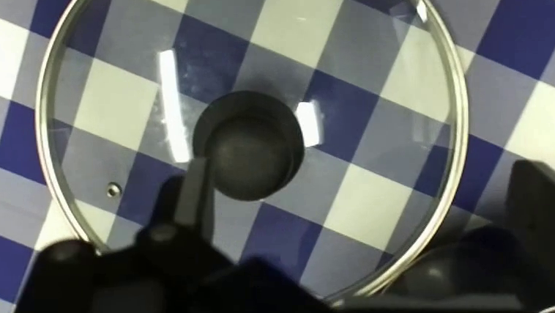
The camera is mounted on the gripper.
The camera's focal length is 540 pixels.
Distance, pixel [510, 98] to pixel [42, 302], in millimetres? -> 292 mm
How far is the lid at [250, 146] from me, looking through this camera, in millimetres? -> 263 mm
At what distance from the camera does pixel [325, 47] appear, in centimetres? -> 30.8 cm
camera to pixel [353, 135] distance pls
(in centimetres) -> 32.3 cm
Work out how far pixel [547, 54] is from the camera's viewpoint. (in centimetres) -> 31.1 cm
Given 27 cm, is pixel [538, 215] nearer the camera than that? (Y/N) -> Y
